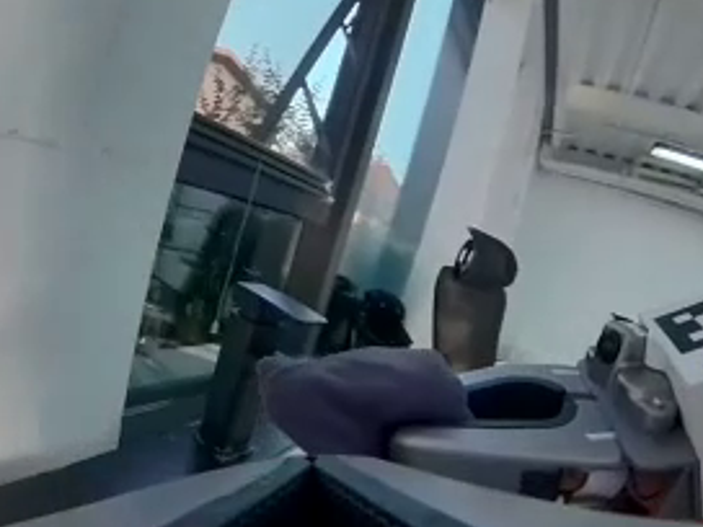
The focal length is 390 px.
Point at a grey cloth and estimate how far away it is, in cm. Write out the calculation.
Position in the image: (339, 401)
Edges: (267, 412), (463, 393)
Apparent size = √((463 − 267)² + (412 − 393)²) = 197 px
Physical size ≈ 9.2 cm
Distance = focal length × physical size / apparent size = 390 × 9.2 / 197 = 18.2 cm
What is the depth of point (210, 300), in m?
1.025
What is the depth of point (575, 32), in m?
2.243
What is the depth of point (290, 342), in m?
0.382
